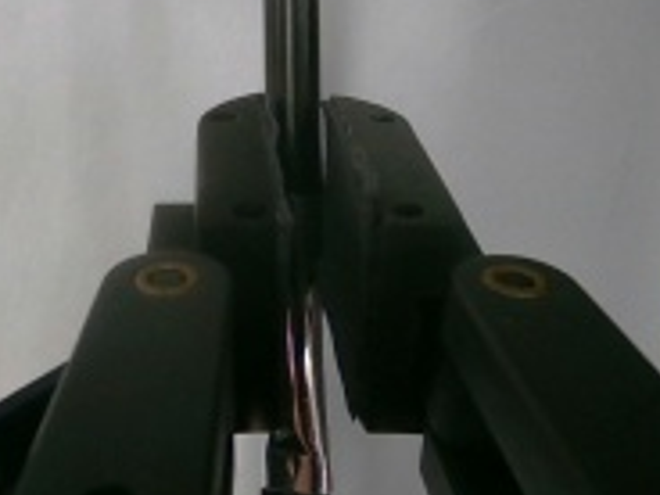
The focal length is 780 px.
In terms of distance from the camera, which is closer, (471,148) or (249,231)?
(249,231)

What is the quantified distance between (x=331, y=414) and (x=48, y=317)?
0.056 metres

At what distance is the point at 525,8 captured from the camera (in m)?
0.160

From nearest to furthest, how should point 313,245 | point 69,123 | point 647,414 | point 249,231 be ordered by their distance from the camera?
point 647,414
point 249,231
point 313,245
point 69,123

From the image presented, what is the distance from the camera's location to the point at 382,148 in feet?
0.331

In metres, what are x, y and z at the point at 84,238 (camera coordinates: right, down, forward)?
(-0.047, -0.002, 0.143)

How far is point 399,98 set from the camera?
155 millimetres

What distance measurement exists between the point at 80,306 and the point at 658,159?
0.117 m

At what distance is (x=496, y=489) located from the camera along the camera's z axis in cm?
8.1

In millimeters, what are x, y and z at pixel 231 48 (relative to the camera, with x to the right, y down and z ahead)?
(-19, -39, 150)

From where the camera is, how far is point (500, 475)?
0.268ft

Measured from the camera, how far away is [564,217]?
0.158 m

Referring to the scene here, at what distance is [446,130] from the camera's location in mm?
156

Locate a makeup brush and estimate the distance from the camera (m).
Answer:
(292, 23), 0.108 m

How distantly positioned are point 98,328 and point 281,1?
5.7cm

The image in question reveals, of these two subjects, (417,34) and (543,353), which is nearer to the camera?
(543,353)

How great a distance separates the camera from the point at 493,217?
15.6 cm

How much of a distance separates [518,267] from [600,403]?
0.85 inches
